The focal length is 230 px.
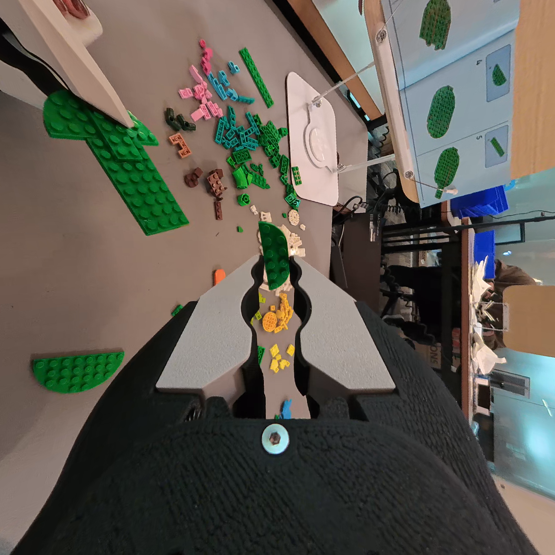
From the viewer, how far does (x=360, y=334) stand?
8.0 cm

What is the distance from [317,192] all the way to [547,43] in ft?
1.097

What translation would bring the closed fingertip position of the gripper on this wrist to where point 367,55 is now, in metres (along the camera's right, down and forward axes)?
(0.216, -0.520, 0.405)

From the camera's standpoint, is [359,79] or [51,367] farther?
[359,79]

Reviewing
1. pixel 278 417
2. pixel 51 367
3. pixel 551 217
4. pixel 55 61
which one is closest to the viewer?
pixel 55 61

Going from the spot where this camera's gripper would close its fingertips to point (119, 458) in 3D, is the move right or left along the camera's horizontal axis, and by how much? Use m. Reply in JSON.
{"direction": "left", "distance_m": 0.034}

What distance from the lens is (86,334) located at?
0.710 feet

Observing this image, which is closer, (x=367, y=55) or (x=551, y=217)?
(x=367, y=55)

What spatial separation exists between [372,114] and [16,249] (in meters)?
0.770

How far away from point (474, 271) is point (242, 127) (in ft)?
5.688

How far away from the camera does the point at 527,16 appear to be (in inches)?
10.69

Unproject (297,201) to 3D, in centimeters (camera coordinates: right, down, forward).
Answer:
(3.6, -14.0, 42.6)

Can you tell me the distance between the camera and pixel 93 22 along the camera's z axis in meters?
0.143

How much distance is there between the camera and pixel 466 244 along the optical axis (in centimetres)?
134.8

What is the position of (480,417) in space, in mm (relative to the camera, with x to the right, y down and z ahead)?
(2561, 1764, 2933)

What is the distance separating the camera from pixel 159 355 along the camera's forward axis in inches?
2.88

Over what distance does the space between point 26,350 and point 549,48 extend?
63.8 centimetres

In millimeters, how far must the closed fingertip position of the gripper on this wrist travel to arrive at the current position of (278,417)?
357

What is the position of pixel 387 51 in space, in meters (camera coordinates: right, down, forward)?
(0.147, -0.301, 0.310)

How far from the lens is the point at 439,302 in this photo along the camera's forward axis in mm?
1572

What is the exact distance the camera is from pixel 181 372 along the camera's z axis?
68mm

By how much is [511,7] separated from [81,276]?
54.3 cm

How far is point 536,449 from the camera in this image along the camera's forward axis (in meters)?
2.607

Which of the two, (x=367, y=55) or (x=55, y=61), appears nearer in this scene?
(x=55, y=61)

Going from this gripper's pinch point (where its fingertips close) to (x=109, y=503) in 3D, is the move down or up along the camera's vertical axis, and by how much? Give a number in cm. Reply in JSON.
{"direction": "down", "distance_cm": 5.4}

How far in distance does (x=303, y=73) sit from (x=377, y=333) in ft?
1.833

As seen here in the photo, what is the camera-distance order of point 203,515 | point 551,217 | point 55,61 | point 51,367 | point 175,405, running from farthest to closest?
point 551,217
point 51,367
point 55,61
point 175,405
point 203,515
